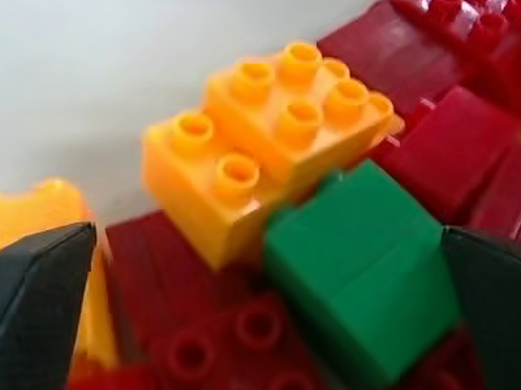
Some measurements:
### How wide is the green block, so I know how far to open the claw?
Around 34 mm.

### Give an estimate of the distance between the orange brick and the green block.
Around 34 mm.

